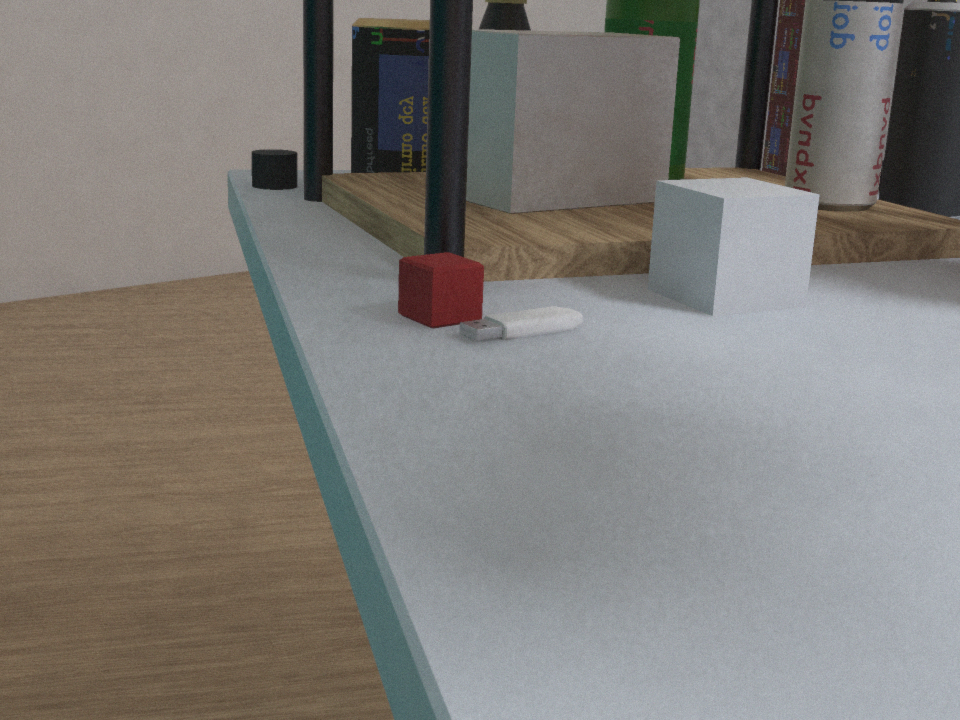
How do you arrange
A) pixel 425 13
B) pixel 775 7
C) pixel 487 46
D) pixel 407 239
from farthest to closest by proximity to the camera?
pixel 425 13 > pixel 775 7 > pixel 487 46 > pixel 407 239

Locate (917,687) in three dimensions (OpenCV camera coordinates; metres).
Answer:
(0.085, 0.064, 0.232)

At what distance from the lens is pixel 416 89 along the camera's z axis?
2.523ft

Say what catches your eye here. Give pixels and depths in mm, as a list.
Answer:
- plug (522,323): 459 mm
- can (925,113): 737 mm

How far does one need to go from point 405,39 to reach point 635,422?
0.455 meters

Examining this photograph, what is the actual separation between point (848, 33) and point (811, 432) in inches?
14.24

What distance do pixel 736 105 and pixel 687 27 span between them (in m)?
3.762

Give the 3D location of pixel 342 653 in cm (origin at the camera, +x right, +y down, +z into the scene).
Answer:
(-16.7, 35.7, 145.2)

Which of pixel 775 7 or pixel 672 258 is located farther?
pixel 775 7

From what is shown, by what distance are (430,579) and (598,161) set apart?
16.86 inches

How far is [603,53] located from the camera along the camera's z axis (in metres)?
0.641

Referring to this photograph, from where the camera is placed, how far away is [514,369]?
0.423 m

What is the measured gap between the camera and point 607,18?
0.730 meters

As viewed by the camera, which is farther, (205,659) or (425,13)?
(425,13)

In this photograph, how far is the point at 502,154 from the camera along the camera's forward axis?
633 mm

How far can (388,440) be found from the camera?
350 millimetres

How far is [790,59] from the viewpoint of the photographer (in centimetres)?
87.3

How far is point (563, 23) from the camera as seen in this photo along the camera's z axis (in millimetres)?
3976
